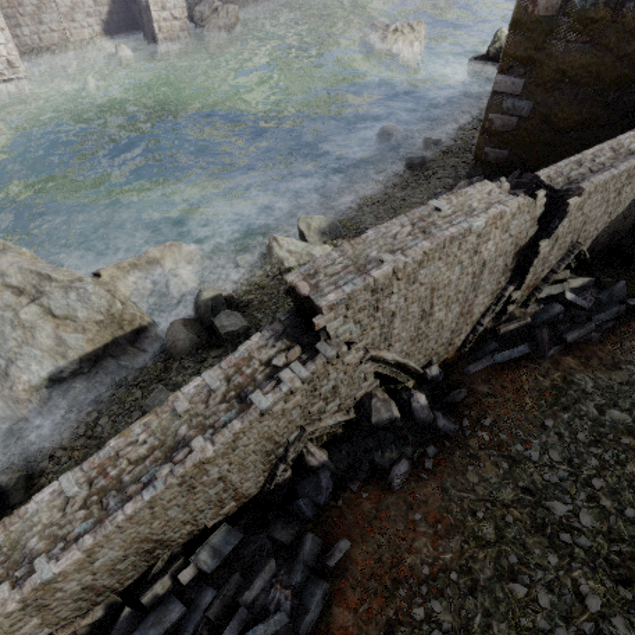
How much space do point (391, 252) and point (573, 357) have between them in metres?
4.55

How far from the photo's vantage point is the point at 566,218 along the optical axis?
7590 millimetres

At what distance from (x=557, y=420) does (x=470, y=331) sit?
6.94ft

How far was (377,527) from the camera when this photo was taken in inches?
246

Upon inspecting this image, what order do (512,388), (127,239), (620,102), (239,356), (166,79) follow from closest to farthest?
1. (239,356)
2. (512,388)
3. (620,102)
4. (127,239)
5. (166,79)

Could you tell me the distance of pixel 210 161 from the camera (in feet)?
68.8

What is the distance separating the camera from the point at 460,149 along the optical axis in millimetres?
16880

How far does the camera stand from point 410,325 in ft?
22.6

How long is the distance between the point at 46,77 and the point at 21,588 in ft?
92.1

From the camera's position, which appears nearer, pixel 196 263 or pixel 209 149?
pixel 196 263

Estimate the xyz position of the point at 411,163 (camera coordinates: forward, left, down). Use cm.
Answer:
(1640, -330, -530)

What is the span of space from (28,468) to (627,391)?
11265mm

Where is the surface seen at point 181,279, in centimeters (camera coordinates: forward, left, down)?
(1306, 397, -103)

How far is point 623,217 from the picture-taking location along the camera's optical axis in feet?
30.8

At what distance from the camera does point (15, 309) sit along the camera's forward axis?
393 inches

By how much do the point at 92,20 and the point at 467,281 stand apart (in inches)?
1174

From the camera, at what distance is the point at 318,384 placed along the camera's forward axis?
19.5ft

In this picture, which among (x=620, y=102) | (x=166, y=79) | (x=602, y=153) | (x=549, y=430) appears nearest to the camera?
(x=549, y=430)

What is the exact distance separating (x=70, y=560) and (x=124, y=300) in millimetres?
7798

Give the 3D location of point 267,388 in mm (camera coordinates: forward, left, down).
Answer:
(5492, 631, 908)

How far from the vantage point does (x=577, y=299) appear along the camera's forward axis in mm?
8587

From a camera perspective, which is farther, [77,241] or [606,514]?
[77,241]

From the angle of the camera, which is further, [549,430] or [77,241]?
[77,241]
